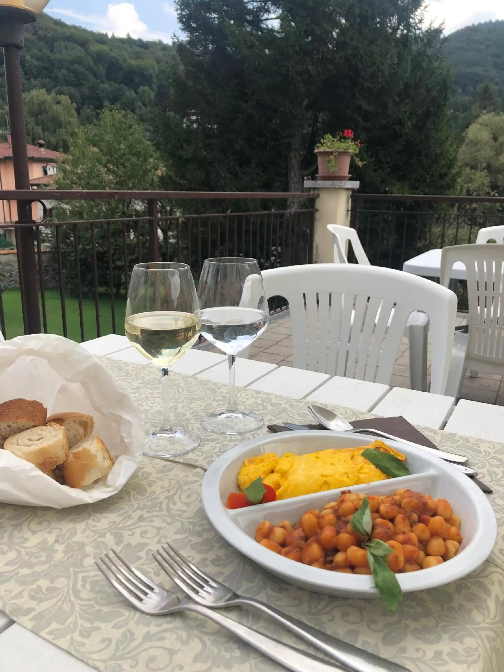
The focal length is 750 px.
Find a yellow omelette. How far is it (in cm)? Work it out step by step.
Location: (313, 470)
Edges: (238, 477), (404, 459)
Apparent size = √((404 - 238)² + (477 - 459)²) = 167 px
True size ≈ 14.3 cm
Depth = focal length × true size / apparent size = 750 × 14.3 / 167 = 64.2 cm
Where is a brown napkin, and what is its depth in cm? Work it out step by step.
Location: (394, 429)
Edges: (267, 425), (491, 490)
Apparent size = √((491 - 267)² + (490 - 425)²) = 233 px
True size ≈ 24.5 cm
Depth = focal length × true size / apparent size = 750 × 24.5 / 233 = 78.9 cm
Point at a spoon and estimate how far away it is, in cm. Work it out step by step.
Location: (347, 427)
Edges: (308, 409), (477, 472)
Apparent size = √((477 - 308)² + (472 - 409)²) = 180 px
True size ≈ 18.9 cm
Depth = focal length × true size / apparent size = 750 × 18.9 / 180 = 78.7 cm
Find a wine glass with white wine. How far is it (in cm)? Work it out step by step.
Location: (163, 338)
Edges: (159, 261), (171, 456)
Apparent size = √((171 - 159)² + (456 - 261)²) = 195 px
True size ≈ 18.9 cm
Depth = focal length × true size / apparent size = 750 × 18.9 / 195 = 72.7 cm
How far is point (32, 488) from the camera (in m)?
0.617
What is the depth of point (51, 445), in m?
0.639
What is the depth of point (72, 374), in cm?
71.5
